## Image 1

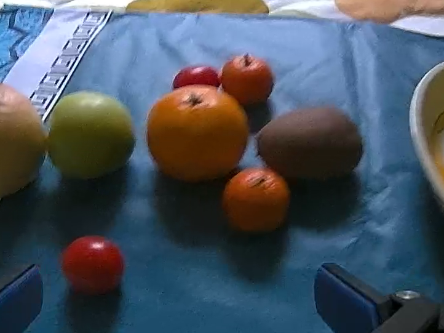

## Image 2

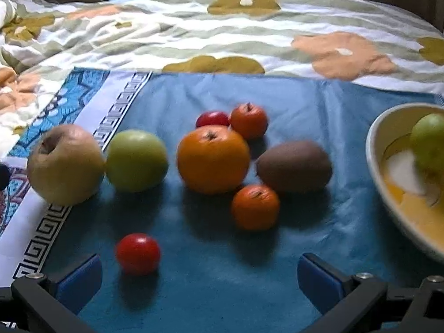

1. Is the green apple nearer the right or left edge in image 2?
left
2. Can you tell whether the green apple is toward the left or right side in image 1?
left
